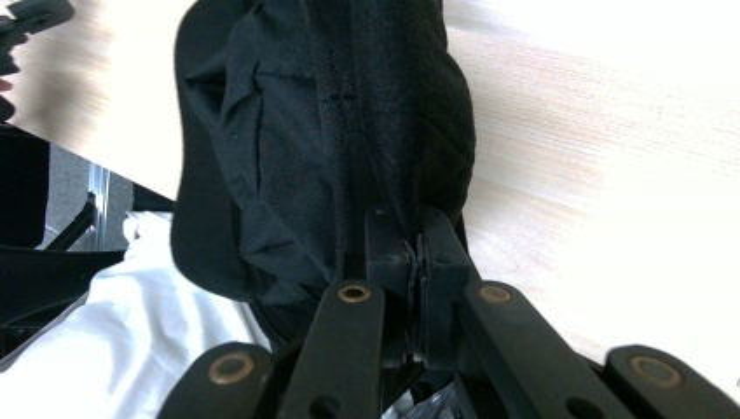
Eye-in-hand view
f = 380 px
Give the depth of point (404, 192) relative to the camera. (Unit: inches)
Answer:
About 4 inches from the camera.
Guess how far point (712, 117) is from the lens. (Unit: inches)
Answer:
It's 8 inches away.
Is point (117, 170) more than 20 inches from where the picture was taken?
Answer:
No
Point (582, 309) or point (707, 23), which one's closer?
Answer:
Point (707, 23) is closest.
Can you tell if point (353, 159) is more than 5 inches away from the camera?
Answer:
No
